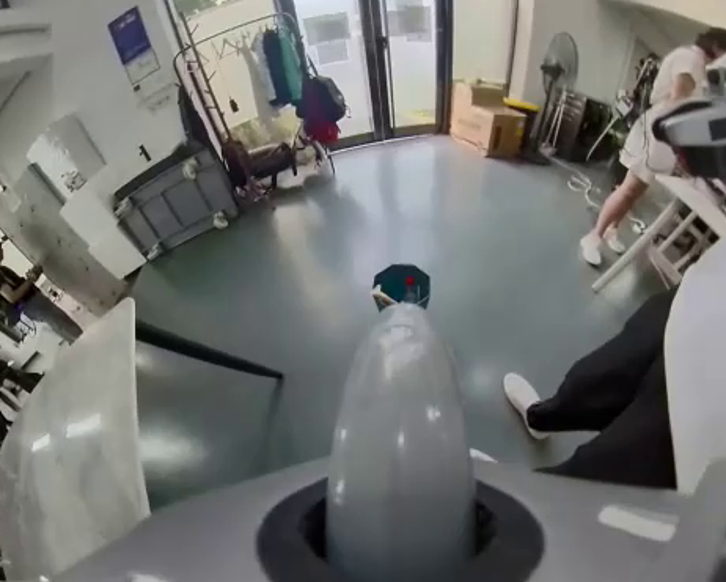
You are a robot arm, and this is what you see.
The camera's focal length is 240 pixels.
Operator: Between the spot at [192, 436] and the spot at [208, 139], how much farther out is the latter?
Robot: 3.1 feet
Operator: Between the spot at [343, 246] and the spot at [574, 167], how much farther out is the latter?
Robot: 1.9 feet
Operator: Between the spot at [527, 356] and the spot at [335, 227], how much farther out is the latter?
Robot: 2.6 feet
Operator: i need the depth for the spot at [326, 187]
Robot: 6.9 feet
Operator: How far is the spot at [335, 227] from the spot at [343, 246]?
Robot: 0.8 feet
Operator: What's the 3D distance the spot at [527, 356] to the spot at [326, 187]?
Robot: 6.6 feet
Operator: The spot at [208, 139] and the spot at [574, 167]: distance?
Robot: 12.4 feet
